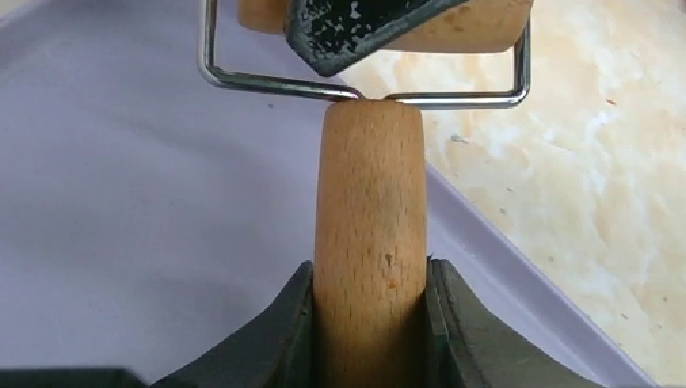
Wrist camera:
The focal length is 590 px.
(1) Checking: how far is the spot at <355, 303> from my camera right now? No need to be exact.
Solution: Its depth is about 11 cm.
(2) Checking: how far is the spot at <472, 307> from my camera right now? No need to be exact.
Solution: Its depth is about 11 cm.
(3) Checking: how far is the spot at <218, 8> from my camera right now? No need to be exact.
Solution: Its depth is about 20 cm.
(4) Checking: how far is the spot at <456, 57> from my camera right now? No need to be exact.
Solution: Its depth is about 24 cm.
